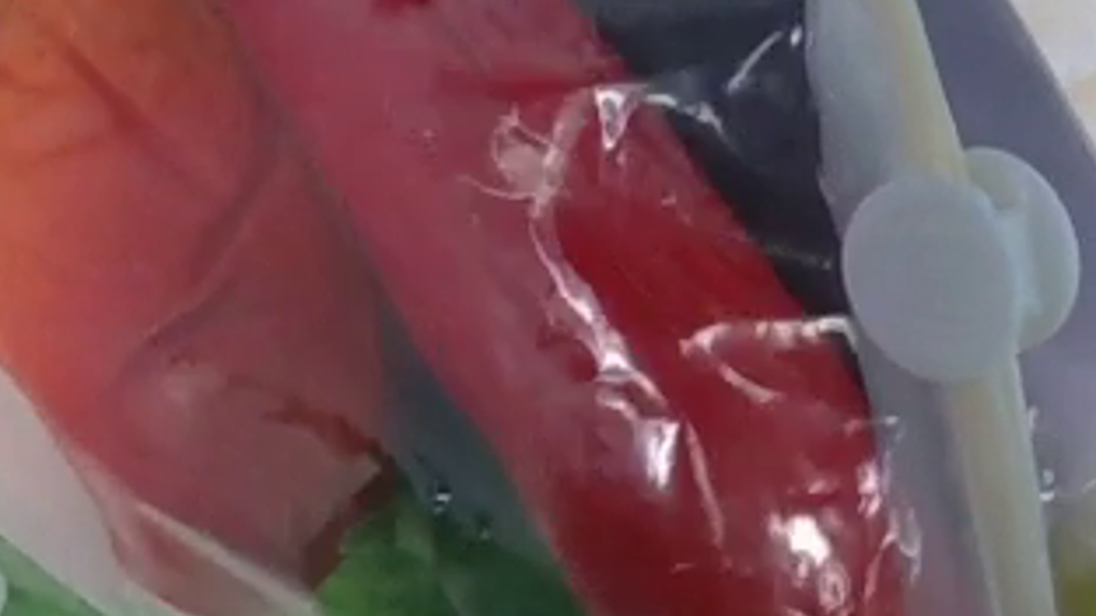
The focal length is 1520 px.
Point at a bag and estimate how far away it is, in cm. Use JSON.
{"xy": [467, 302], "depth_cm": 11.4}
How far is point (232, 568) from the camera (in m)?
0.131
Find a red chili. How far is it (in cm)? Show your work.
Pixel: (642, 372)
Edges: (424, 355), (699, 174)
Span in the image = √((699 − 424)² + (355 − 174)²) = 329 px
Physical span ≈ 2.5 cm
Depth = focal length × physical span ÷ span in the image = 1520 × 2.5 ÷ 329 = 11.6 cm
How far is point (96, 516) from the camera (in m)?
0.135
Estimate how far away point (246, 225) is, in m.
0.123
